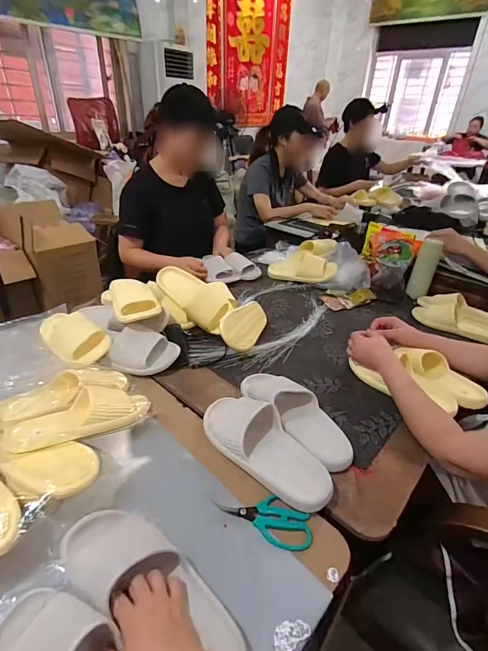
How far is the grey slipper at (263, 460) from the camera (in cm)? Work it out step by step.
Opposite edges: (216, 400), (323, 507)
True span parallel to the image plane ≈ 26.5 cm
Span in the image = √((323 − 216)² + (507 − 400)²) = 151 px
Focal length ≈ 350 px
Distance from the camera = focal length × true span ÷ span in the image = 350 × 26.5 ÷ 151 = 61.4 cm
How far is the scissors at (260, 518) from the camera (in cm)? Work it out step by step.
Opposite edges: (215, 504), (304, 551)
True span parallel to the image plane ≈ 15.1 cm
Span in the image = √((304 − 215)² + (551 − 504)²) = 101 px
Distance from the camera = focal length × true span ÷ span in the image = 350 × 15.1 ÷ 101 = 52.3 cm
